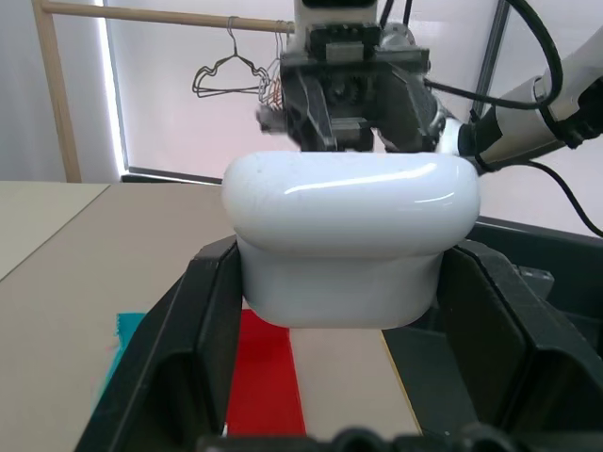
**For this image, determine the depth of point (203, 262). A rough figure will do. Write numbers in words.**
three inches

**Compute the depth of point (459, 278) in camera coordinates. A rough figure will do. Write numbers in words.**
three inches

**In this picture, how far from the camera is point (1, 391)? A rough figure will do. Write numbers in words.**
eleven inches

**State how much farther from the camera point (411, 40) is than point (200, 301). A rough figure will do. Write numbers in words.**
seven inches

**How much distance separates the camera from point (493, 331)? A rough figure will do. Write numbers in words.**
three inches

